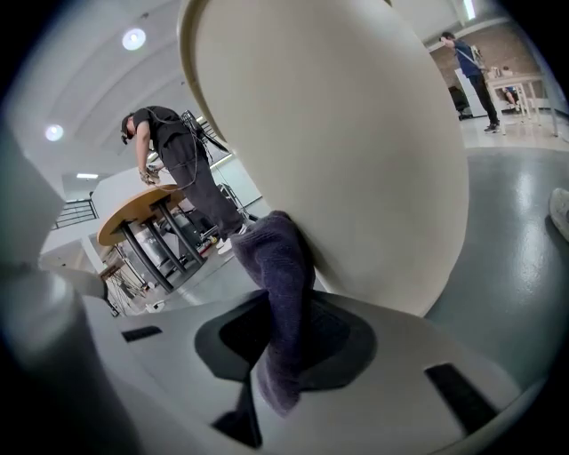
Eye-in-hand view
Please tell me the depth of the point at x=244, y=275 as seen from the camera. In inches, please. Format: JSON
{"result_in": 22.0}
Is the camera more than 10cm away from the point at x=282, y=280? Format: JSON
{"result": false}
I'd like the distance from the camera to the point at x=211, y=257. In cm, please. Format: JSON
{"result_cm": 117.2}
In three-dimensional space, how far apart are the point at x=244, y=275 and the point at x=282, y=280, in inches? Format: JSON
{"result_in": 21.3}
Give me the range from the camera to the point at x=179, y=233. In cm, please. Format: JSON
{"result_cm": 105.9}
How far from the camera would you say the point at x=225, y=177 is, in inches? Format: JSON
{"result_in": 198.8}
